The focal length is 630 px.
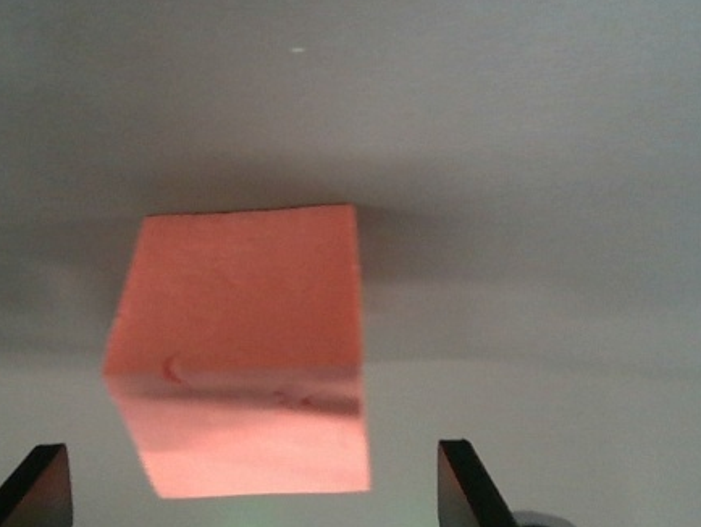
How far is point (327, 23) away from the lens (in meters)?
0.15

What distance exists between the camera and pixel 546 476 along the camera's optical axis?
306 millimetres

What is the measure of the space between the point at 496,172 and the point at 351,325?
0.07 m

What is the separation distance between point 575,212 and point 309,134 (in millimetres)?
87

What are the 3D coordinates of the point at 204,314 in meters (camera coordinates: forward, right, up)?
(0.159, -0.038, -0.013)

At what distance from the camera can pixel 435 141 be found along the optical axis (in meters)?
0.18

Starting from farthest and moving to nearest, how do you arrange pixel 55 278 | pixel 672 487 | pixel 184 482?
pixel 672 487
pixel 55 278
pixel 184 482

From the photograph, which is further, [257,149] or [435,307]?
[435,307]

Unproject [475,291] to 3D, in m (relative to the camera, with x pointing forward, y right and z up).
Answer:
(0.221, 0.043, -0.009)

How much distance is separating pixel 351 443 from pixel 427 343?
8.1 cm

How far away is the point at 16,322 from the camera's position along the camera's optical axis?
0.23 m

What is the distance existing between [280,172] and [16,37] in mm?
80

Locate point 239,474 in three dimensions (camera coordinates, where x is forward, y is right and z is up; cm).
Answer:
(17.5, -3.1, -5.8)

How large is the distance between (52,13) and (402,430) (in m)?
0.21

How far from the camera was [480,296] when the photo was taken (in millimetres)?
223

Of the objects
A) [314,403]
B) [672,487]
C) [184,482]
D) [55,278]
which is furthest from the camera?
[672,487]

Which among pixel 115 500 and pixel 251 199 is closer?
pixel 251 199

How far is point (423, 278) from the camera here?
0.22 meters

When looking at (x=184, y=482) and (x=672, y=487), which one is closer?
(x=184, y=482)

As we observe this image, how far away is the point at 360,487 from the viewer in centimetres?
17.9

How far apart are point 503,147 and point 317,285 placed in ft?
0.22

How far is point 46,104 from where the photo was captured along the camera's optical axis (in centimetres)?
16.6

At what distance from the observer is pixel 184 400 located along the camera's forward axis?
0.15 meters
